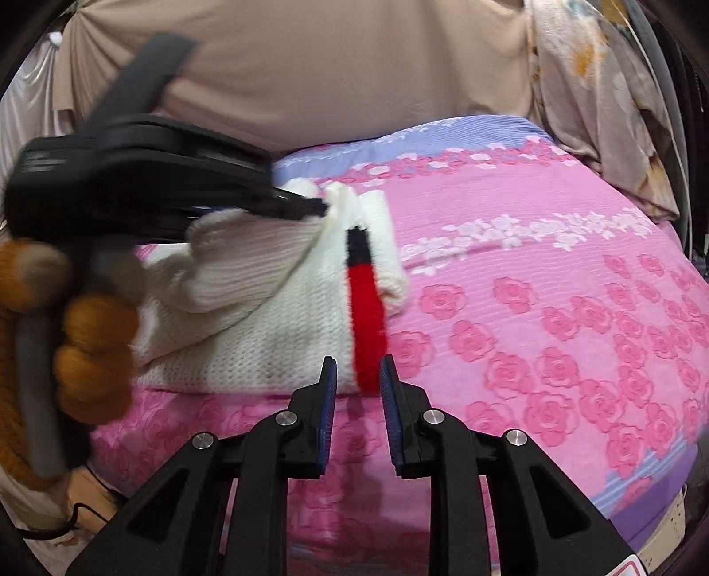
What is the true 3D distance from the spot at [243, 132] to the spot at [514, 105]?
Answer: 70.2 cm
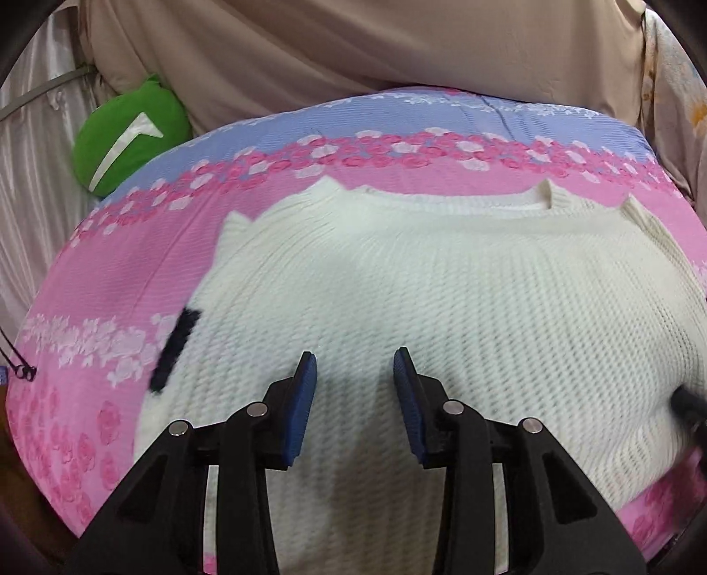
What is the true 3D distance from the spot at [568, 365] to the spot at [310, 396]?
Answer: 11.7 cm
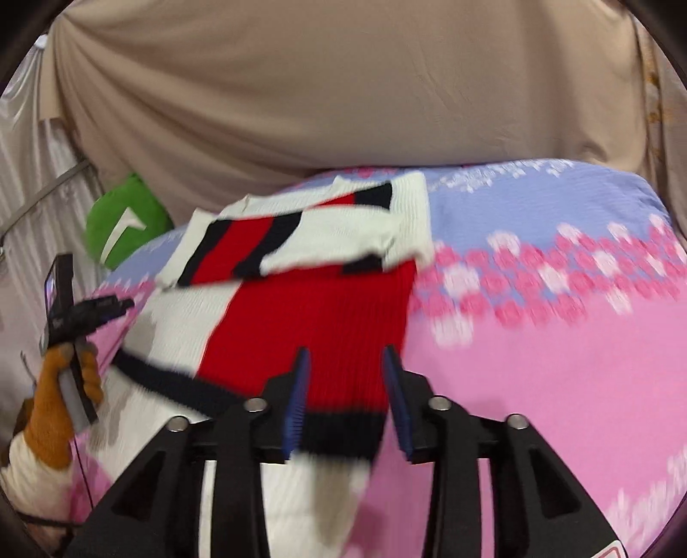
What is the true 3D distance from the spot at [394, 398] to the spot at [256, 270]?
Answer: 27.4 cm
